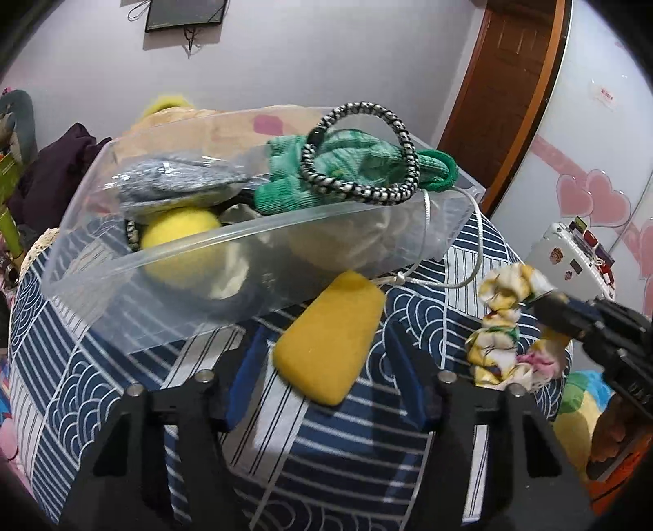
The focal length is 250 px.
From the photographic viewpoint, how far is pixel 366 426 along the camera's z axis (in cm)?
11.2

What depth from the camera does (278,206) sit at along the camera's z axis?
10.8 centimetres

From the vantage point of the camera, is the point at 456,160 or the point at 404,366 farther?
the point at 456,160

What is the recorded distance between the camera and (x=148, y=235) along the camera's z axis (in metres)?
0.108

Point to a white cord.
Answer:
[449, 282]

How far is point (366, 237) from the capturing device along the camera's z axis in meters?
0.127

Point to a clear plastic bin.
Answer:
(135,286)

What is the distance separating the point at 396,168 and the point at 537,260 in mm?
923

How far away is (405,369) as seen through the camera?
0.086 m

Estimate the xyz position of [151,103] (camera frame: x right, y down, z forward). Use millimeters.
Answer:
(-927, -847, 872)

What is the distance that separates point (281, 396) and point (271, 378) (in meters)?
0.011

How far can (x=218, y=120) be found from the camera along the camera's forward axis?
0.175 m

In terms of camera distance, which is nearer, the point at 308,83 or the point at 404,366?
the point at 404,366

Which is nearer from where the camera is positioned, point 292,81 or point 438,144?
point 292,81

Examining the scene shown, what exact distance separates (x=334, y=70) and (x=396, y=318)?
1.624 m

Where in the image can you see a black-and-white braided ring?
[363, 163]

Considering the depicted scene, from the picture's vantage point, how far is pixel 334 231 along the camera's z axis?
110 mm

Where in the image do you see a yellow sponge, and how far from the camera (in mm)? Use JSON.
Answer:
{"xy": [331, 339], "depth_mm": 110}

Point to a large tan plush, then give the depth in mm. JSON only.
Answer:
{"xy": [229, 123], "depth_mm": 182}

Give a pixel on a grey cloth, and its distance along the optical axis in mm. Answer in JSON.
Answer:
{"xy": [176, 184], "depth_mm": 106}

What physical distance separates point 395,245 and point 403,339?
0.220 ft

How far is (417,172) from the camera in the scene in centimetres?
10.6

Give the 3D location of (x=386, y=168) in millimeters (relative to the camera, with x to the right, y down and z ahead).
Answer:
(28, -45, 110)
